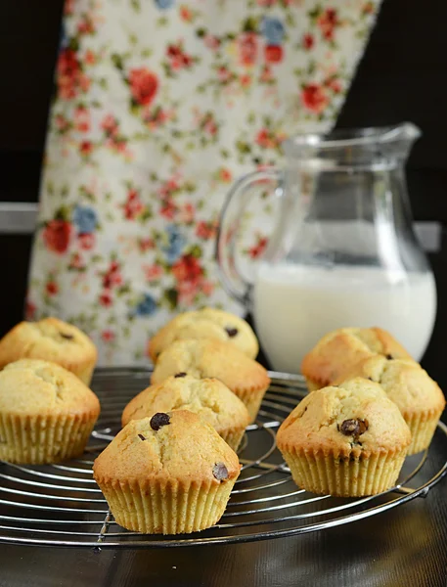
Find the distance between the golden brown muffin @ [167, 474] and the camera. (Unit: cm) About 58.2 cm.
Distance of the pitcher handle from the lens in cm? That's 89.7 cm.
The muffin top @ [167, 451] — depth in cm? I'd estimate 59.1 cm.
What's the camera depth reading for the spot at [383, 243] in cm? Its depth is about 82.6 cm.
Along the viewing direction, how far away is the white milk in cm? Roughly 81.3 cm from the viewpoint.
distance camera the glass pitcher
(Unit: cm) Roughly 83.1 cm from the viewpoint.
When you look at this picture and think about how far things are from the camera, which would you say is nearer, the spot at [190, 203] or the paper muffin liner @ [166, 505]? The closer one is the paper muffin liner @ [166, 505].
